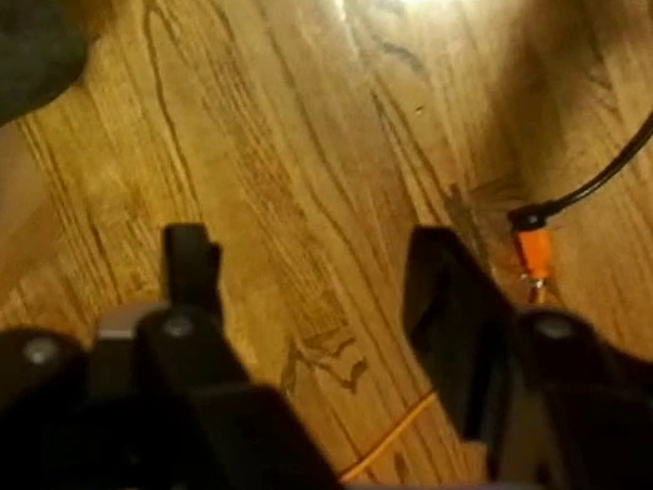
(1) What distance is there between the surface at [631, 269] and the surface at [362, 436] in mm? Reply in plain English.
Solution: The straight-line distance between the surface at [631, 269] and the surface at [362, 436] is 355 mm.
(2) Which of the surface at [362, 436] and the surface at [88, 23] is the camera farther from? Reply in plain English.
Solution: Between the surface at [362, 436] and the surface at [88, 23], the object deeper in the scene is the surface at [362, 436].
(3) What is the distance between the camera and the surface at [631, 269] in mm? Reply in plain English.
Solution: Measured from the camera, the surface at [631, 269] is 1101 mm away.
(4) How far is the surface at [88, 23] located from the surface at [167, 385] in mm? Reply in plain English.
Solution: Measured point to point, the surface at [88, 23] and the surface at [167, 385] are 936 mm apart.
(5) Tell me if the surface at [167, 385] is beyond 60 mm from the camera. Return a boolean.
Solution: true
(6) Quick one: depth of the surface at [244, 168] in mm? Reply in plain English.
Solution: The surface at [244, 168] has a depth from the camera of 1038 mm.
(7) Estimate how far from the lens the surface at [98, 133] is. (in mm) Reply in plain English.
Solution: In this image, the depth of the surface at [98, 133] is roughly 1011 mm.
